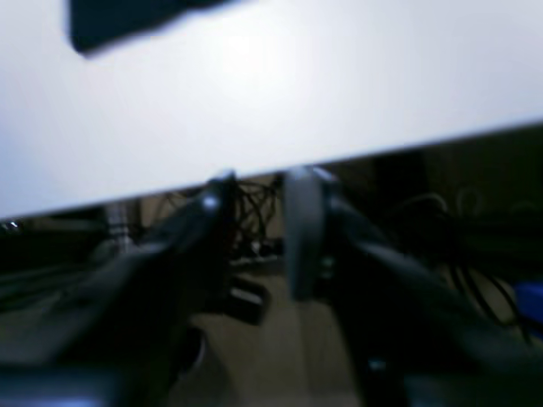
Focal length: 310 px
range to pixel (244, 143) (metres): 0.175
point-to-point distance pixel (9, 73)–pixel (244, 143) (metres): 0.185
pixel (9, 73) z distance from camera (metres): 0.213
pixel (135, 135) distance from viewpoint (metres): 0.189
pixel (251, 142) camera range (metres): 0.174
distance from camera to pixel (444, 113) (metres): 0.154
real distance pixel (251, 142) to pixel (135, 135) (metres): 0.075
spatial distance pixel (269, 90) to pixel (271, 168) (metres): 0.044
